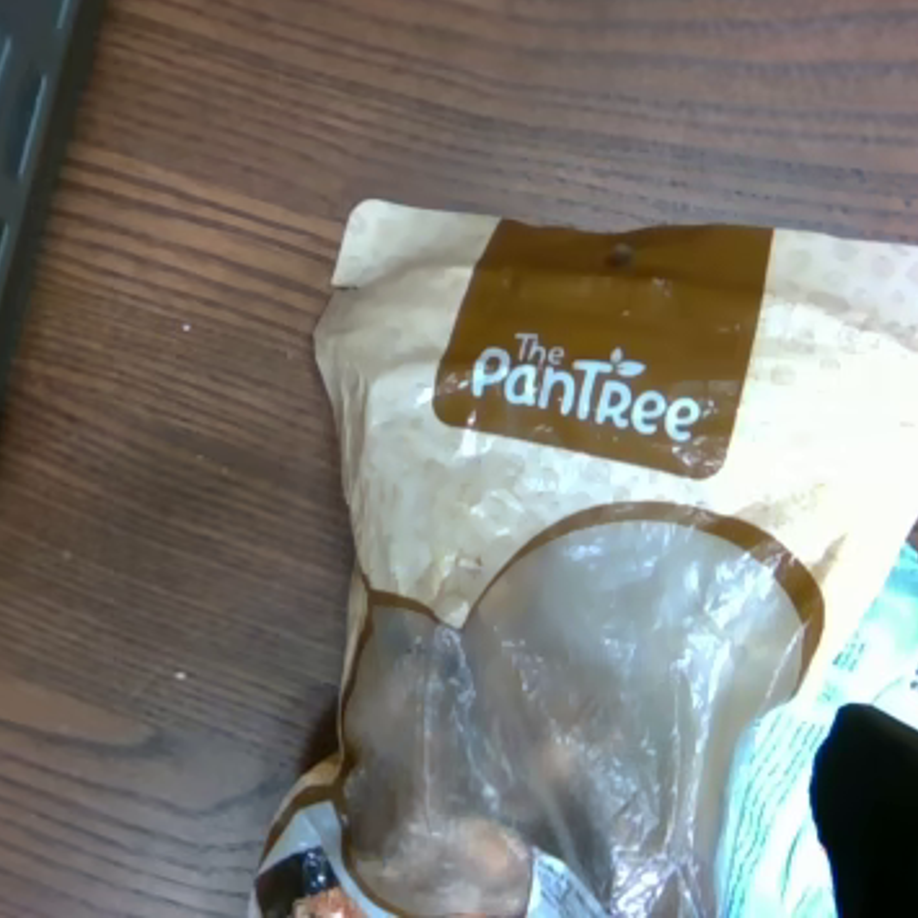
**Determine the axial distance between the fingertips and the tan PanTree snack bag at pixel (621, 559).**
9.3cm.

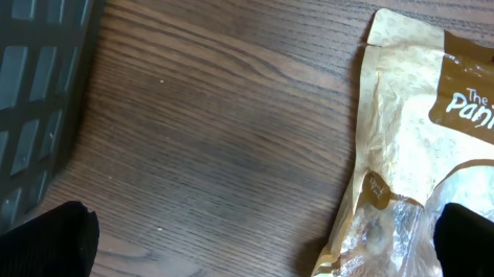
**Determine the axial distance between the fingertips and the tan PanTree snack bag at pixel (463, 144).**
9.7cm.

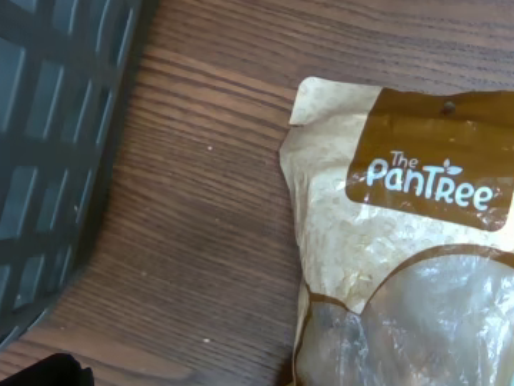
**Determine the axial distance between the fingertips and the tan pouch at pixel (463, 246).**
9.9cm.

